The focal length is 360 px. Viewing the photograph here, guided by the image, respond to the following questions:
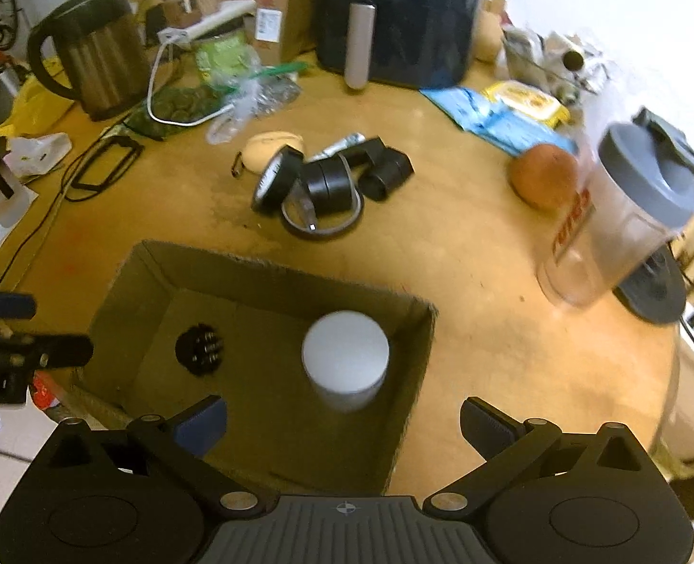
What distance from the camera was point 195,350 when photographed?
0.836ft

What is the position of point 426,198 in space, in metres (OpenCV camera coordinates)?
(0.085, -0.091, 0.373)

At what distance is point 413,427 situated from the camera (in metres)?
0.251

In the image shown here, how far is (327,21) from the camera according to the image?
0.448m

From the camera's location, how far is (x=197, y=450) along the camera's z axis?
9.7 centimetres

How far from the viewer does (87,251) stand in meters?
0.346

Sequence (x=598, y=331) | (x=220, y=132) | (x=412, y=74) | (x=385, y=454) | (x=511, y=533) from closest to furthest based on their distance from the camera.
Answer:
(x=511, y=533), (x=385, y=454), (x=598, y=331), (x=220, y=132), (x=412, y=74)

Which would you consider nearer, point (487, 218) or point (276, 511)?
point (276, 511)

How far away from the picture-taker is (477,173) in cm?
39.9

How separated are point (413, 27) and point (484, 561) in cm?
55.4

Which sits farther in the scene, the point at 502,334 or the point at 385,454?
the point at 502,334

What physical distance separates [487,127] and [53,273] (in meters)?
0.581

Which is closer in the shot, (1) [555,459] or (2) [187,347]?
(1) [555,459]

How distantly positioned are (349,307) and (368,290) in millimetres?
29

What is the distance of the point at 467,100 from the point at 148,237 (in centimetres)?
46.1

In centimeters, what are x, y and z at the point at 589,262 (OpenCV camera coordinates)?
(19.9, -2.0, 24.5)

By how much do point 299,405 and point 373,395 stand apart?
0.057m

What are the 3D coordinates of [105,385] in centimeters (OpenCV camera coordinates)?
(-18.9, 7.7, 22.6)

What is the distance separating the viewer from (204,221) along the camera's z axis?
0.359 m

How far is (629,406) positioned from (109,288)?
463 millimetres

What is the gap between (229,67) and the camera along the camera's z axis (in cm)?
49.4

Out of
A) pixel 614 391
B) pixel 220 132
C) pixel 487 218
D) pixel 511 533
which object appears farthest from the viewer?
pixel 220 132

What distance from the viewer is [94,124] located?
0.514 metres
